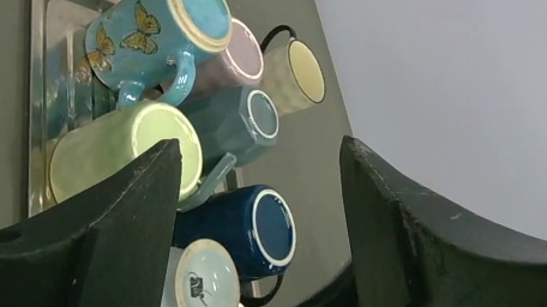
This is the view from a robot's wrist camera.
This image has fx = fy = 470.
If the right half of the photo were blacked out, could you still see the part of the tray at <66, 95>?
yes
With 12 o'clock as straight ahead, which is closer to the direction of the tray at <66, 95> for a viewer at the camera looking where it looks: 9 o'clock or 3 o'clock?
9 o'clock
